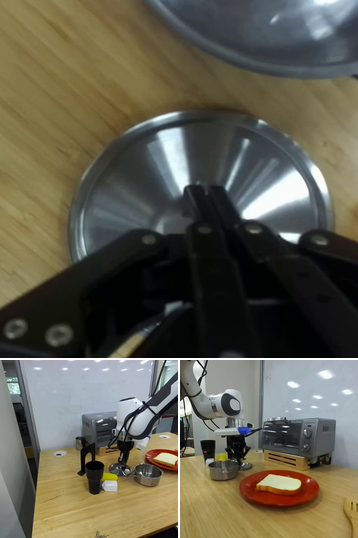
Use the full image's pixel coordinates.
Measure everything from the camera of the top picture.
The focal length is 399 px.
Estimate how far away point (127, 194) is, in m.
0.180
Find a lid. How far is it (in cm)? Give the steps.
Position in the image: (121, 184)
Endpoints: (76, 191), (318, 168)
Size in pixels = √((318 − 76)² + (191 − 168)²) = 243 px
Physical size ≈ 10.6 cm
Depth = focal length × physical size ÷ size in pixels = 399 × 10.6 ÷ 243 = 17.4 cm
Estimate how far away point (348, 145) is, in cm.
17.1
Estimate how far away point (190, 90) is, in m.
0.167
